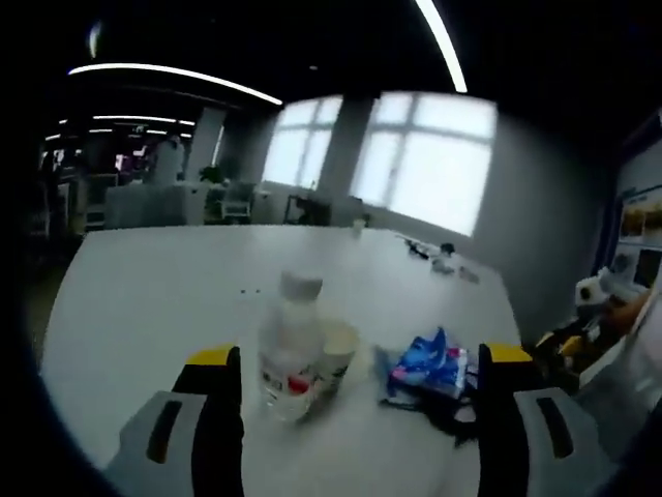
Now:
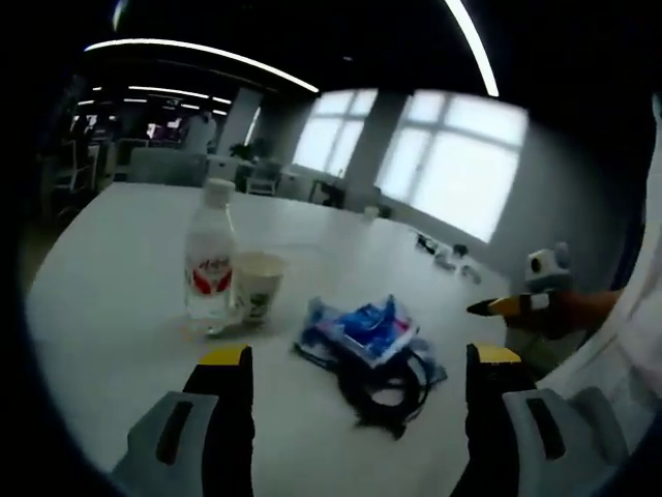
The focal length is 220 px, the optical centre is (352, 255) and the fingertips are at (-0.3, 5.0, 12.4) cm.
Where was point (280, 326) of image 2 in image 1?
[354, 384]
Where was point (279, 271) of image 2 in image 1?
[356, 343]
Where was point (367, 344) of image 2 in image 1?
[443, 381]
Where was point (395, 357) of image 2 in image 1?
[465, 383]
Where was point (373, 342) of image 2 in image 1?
[442, 374]
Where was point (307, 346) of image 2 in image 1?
[392, 396]
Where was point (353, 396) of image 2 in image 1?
[444, 426]
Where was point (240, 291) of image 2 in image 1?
[318, 371]
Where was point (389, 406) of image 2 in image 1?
[473, 422]
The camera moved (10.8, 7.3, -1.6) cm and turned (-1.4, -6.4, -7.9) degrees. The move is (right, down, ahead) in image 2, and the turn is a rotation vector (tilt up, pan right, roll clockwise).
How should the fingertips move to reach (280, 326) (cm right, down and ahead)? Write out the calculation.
Same point in image 1: (354, 384)
Lens distortion: large, but it has little effect on this depth
Corrected for the turn = (354, 384) rotated by (1.4, 6.4, 7.9) degrees = (361, 378)
Shift in x = 361 − 280 = 81 px
Pixels from centre = 361 − 352 = 9 px
Depth = (focal length × move right − pixels from centre × move ahead) / shift = (220 × 10.8 − 9 × (-1.6)) / 81 = (2376 − (-14.4)) / 81 = 2390.4 / 81 = 29.5 cm
Right of the camera ≈ -10.3 cm
Down from the camera ≈ 10.3 cm
From the fingertips = (right, down, depth) − fingertips = (-10.3, 10.3, 29.5) − (-0.3, 5.0, 12.4) = (-10.0, 5.3, 17.1) cm
If I closed now, would that point be between the fingertips? no
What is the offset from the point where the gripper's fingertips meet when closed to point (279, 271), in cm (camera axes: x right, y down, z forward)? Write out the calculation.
Same point in image 1: (356, 343)
Lens distortion: small
Corrected for the turn = (356, 343) rotated by (1.4, 6.4, 7.9) degrees = (369, 339)
Shift in x = 369 − 279 = 90 px
Pixels from centre = 369 − 352 = 17 px
Depth = (focal length × move right − pixels from centre × move ahead) / shift = (220 × 10.8 − 17 × (-1.6)) / 90 = (2376 − (-27.2)) / 90 = 2403.2 / 90 = 26.7 cm
Right of the camera ≈ -9.2 cm
Down from the camera ≈ 2.1 cm
From the fingertips = (right, down, depth) − fingertips = (-9.2, 2.1, 26.7) − (-0.3, 5.0, 12.4) = (-8.9, -2.9, 14.3) cm
If I closed now, would that point be between the fingertips? no
